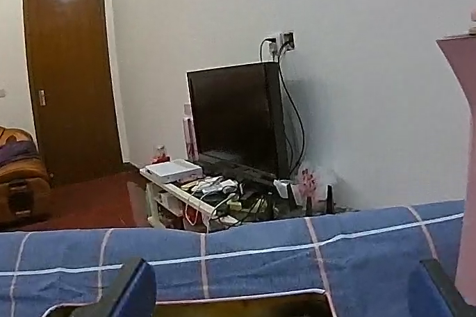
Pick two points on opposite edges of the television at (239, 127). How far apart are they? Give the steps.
True size ≈ 46.6 cm
Opposite edges: (232, 66), (245, 175)
Size in pixels = sqrt((245 - 232)^2 + (175 - 66)^2) = 110 px
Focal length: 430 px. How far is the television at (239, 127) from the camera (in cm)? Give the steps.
Distance = focal length * true size / size in pixels = 430 * 46.6 / 110 = 182.2 cm
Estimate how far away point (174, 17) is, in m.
2.683
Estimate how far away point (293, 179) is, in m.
1.735
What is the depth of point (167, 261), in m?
0.324
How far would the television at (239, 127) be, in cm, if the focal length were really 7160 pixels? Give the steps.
Distance = focal length * true size / size in pixels = 7160 * 46.6 / 110 = 3033.2 cm
